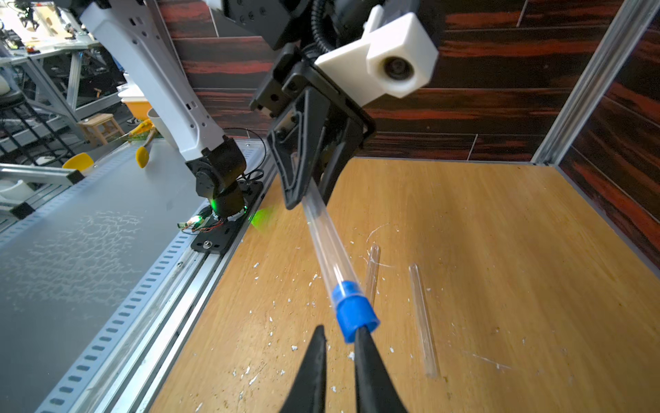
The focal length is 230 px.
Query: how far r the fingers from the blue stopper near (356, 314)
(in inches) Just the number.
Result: 0.5
